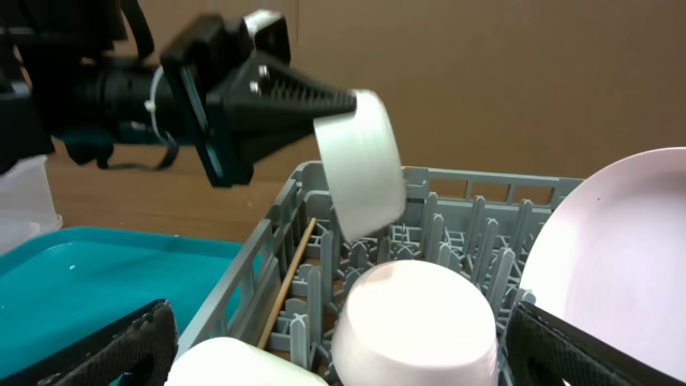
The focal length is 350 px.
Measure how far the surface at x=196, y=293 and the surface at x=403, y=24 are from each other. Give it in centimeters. 45.6 centimeters or so.
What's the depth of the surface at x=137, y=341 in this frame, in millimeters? Somewhere near 78 millimeters.
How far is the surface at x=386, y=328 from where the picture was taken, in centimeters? Roughly 21.3 centimeters from the viewpoint.
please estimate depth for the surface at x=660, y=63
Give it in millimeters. Roughly 489 millimeters.
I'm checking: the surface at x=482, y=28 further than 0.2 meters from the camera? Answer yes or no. Yes
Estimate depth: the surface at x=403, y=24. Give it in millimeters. The depth is 513 millimeters.
